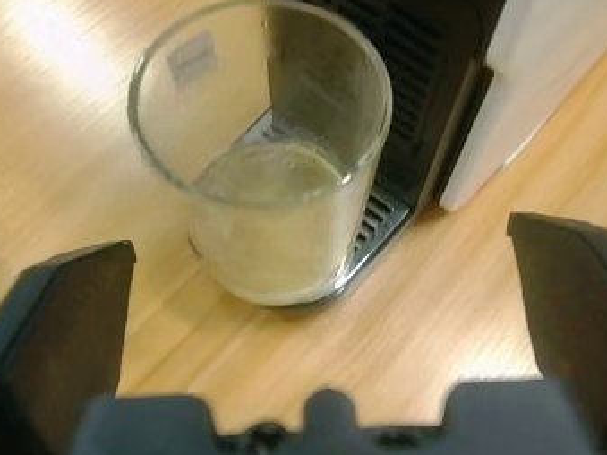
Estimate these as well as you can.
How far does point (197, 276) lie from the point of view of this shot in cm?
24.0 cm
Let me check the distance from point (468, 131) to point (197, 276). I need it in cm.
12.9 cm
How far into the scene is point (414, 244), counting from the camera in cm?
24.8 cm
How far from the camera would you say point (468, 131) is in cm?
19.5 cm
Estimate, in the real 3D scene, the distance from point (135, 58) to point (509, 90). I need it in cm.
20.6 cm
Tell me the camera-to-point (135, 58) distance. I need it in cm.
30.0 cm
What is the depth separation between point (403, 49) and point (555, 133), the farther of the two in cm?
10.9 cm
